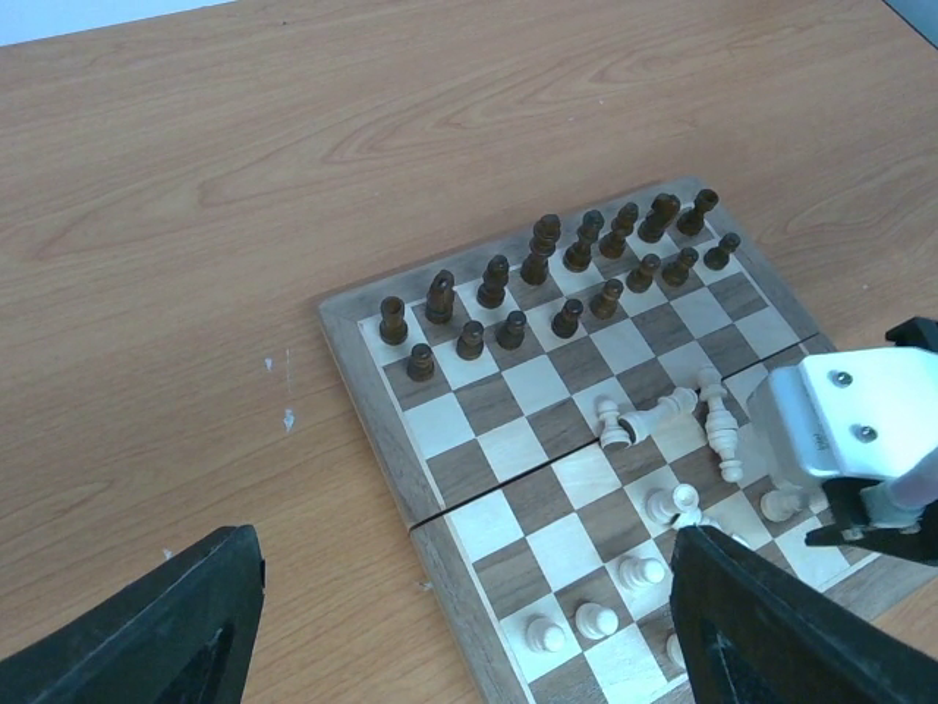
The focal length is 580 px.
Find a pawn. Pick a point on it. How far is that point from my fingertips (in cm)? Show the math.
Where the fingertips would meet: pixel (468, 561), depth ~ 9.5 cm
Pawn: pixel (718, 257), depth ~ 37.1 cm
Forward = object depth - fingertip depth = 37.1 - 9.5 = 27.6 cm
Right of the fingertips ~ 16.5 cm
Down from the fingertips ~ -9.8 cm
Straight-line distance = sqrt(forward**2 + right**2 + down**2) = sqrt(27.6**2 + 16.5**2 + (-9.8)**2) = 33.6 cm
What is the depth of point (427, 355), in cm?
30.5
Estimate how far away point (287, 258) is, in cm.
38.2
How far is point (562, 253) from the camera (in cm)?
37.4
